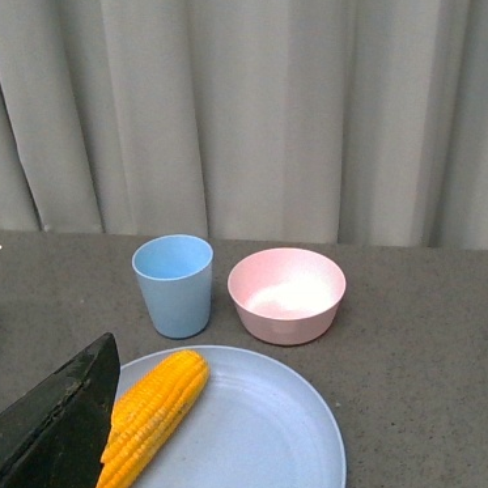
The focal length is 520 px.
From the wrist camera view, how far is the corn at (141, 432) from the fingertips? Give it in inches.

Estimated at 13 in.

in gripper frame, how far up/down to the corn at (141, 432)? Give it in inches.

Shift 10 in down.

